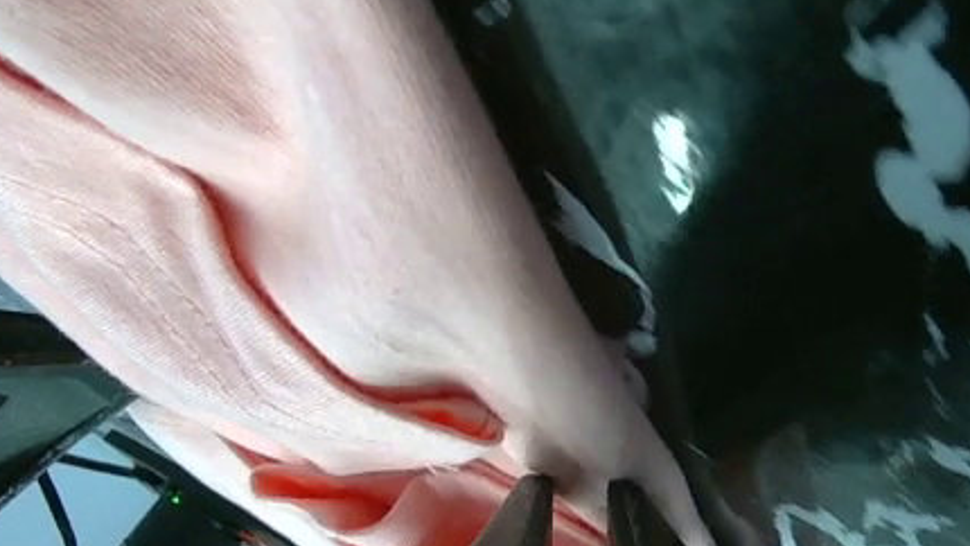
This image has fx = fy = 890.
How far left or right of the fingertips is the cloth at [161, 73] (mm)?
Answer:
43 millimetres left
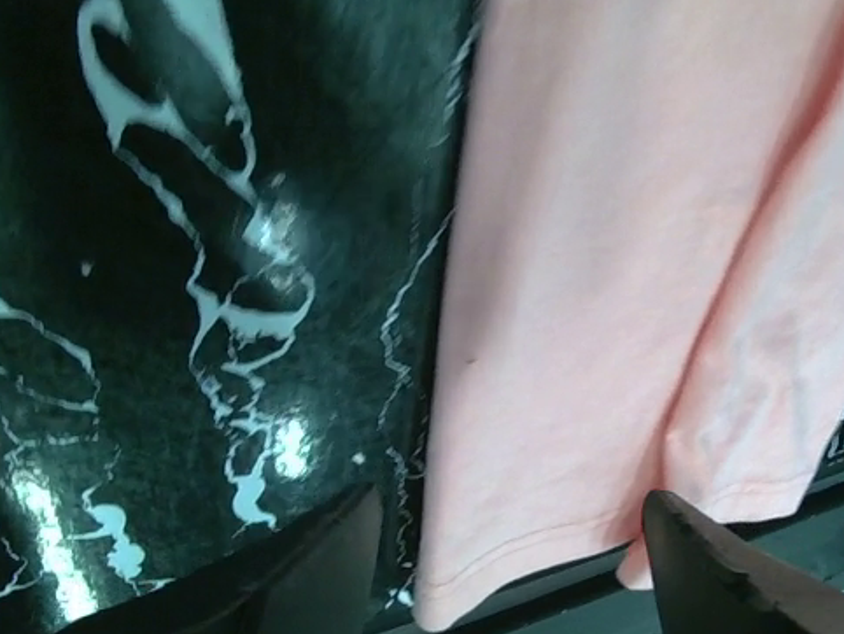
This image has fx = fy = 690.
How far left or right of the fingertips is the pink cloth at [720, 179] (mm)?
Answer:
57 millimetres right
